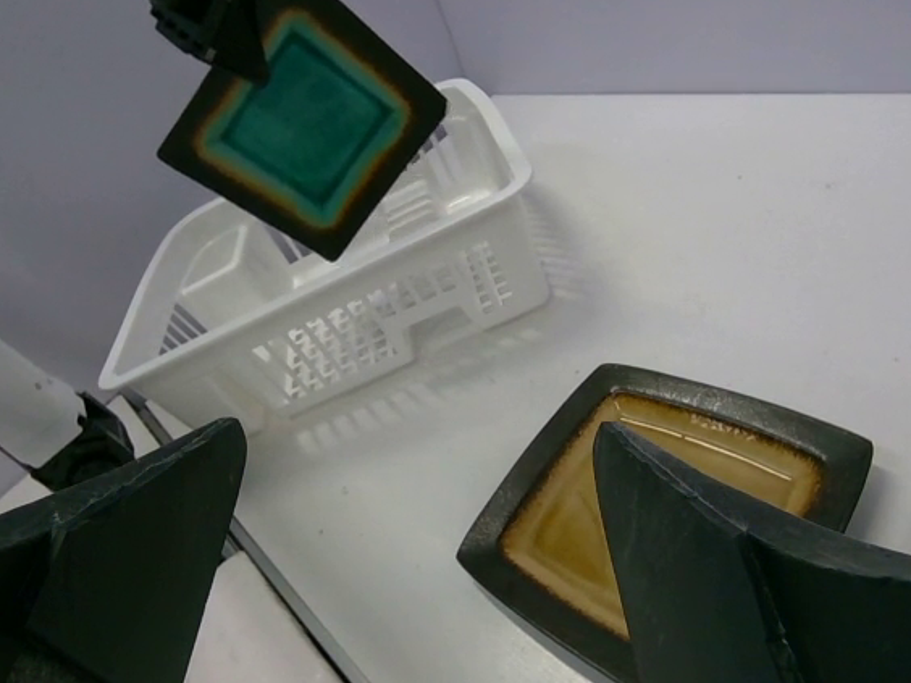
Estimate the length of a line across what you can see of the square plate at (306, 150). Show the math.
Physical size ~ 20.4 cm
Edge pixels: (250, 212), (368, 27)
Apparent size = sqrt((368 - 250)**2 + (212 - 27)**2) = 219 px
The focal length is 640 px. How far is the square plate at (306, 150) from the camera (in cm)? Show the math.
Depth = focal length * physical size / apparent size = 640 * 20.4 / 219 = 59.6 cm
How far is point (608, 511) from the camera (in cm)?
13.4
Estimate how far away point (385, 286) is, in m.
0.50
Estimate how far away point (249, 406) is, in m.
0.61
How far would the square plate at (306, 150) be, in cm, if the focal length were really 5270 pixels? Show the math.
Depth = focal length * physical size / apparent size = 5270 * 20.4 / 219 = 490.9 cm
